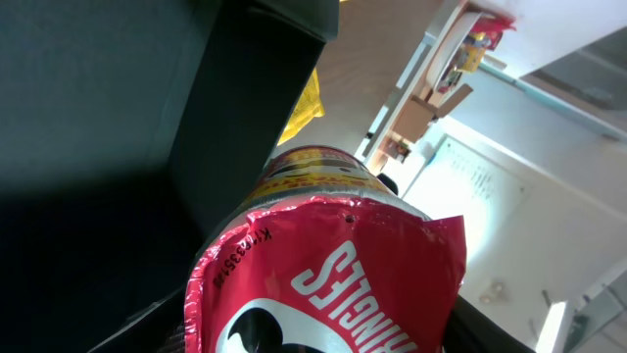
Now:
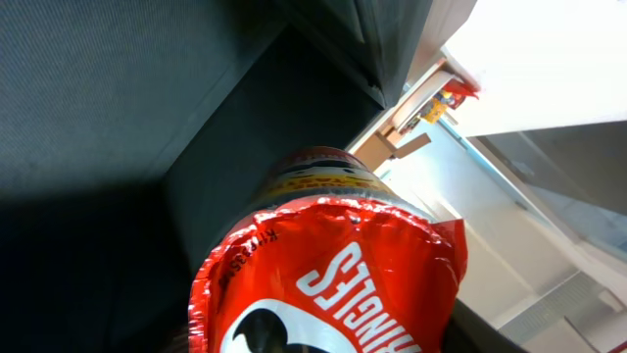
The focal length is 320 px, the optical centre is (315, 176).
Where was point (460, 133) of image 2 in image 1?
[513, 75]
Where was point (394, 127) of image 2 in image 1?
[431, 88]
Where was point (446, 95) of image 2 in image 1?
[478, 37]
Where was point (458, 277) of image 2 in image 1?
on the gripper
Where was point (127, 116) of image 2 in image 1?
[100, 106]
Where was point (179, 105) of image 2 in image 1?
[148, 90]
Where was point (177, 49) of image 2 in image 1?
[118, 34]
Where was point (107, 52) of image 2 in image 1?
[48, 47]
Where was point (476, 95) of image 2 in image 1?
[513, 26]
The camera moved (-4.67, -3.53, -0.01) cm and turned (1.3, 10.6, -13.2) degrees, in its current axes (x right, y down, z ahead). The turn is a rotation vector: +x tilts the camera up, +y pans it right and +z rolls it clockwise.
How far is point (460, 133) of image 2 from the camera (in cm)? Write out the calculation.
Same point in image 1: (513, 75)
Lens distortion: small
Corrected for the turn = (513, 75) rotated by (-1.3, -10.6, 13.2) degrees = (453, 129)
Shift in x = 453 − 460 = -7 px, too small to triangulate
Depth ≈ 209.4 cm
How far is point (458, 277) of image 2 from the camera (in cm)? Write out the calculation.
Same point in image 1: it moves with the camera, so can't triangulate
Depth ≈ 6.9 cm
